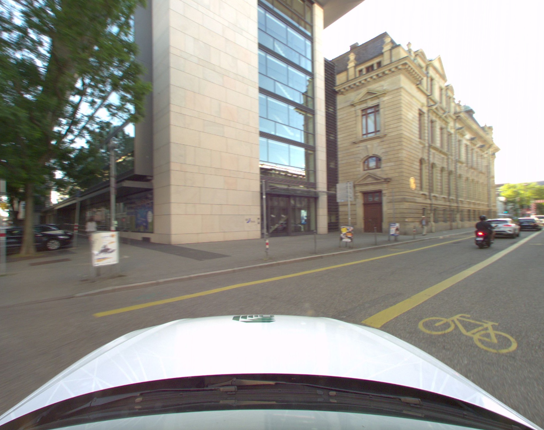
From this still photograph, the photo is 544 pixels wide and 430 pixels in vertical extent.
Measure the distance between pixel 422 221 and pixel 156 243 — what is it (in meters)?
22.6

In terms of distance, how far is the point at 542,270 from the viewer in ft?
26.5

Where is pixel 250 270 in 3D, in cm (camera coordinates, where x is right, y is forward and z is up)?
(-72, 821, -179)

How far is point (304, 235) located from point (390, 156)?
1111 centimetres

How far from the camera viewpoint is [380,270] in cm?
789

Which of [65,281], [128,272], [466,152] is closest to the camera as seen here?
[65,281]

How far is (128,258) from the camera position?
359 inches

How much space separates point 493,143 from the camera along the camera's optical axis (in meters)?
50.4

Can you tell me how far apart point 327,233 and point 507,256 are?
12424 mm

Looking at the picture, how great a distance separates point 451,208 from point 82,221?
45.3 m

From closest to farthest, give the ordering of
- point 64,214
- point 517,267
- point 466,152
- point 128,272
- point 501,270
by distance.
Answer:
point 128,272 → point 501,270 → point 517,267 → point 64,214 → point 466,152

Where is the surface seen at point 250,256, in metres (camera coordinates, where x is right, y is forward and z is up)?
(-0.89, 10.04, -1.64)

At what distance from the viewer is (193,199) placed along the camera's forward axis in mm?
15087

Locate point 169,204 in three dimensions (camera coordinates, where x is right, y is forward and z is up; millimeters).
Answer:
(-5908, 14165, 599)

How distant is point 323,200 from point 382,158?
687 centimetres

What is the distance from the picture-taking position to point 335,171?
90.3 feet

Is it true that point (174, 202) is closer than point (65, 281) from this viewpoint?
No

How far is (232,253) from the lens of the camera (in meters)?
10.6

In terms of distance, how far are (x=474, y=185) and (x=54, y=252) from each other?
53542 millimetres

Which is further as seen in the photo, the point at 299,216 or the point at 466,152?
the point at 299,216

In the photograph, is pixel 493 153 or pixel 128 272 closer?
pixel 128 272

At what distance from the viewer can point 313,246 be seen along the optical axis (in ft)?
44.4

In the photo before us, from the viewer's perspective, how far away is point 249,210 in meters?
18.1
